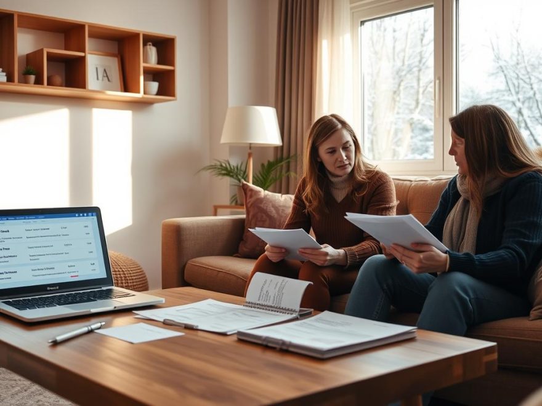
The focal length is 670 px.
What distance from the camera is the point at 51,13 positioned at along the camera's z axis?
393cm

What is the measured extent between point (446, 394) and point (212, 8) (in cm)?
337

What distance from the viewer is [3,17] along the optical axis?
3662 millimetres

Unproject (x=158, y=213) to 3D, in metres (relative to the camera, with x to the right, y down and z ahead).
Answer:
(-0.75, 0.07, 4.45)

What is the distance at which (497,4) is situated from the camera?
11.5 ft

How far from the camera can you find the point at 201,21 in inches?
182

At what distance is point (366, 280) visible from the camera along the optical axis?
202cm

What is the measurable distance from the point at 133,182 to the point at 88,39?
929 mm

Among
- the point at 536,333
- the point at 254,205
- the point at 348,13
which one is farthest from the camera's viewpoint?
the point at 348,13

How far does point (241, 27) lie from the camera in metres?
4.56

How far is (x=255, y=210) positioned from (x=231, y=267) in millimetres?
435

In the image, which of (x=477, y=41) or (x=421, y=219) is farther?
(x=477, y=41)

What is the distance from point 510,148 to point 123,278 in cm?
203

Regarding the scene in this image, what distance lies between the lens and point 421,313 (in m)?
1.84

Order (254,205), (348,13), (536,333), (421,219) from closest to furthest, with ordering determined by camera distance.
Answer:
1. (536,333)
2. (421,219)
3. (254,205)
4. (348,13)

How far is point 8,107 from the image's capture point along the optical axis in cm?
379

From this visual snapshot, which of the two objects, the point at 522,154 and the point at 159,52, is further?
the point at 159,52

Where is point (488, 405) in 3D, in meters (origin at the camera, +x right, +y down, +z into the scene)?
(0.62, 0.58, 1.91)

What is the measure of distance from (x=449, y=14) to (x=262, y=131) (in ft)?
4.07

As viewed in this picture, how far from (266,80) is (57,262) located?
3144mm

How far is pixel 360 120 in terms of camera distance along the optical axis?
4195 millimetres

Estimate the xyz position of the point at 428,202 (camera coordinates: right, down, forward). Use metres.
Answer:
(0.67, 0.00, 2.84)

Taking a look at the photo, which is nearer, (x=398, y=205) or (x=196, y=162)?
(x=398, y=205)
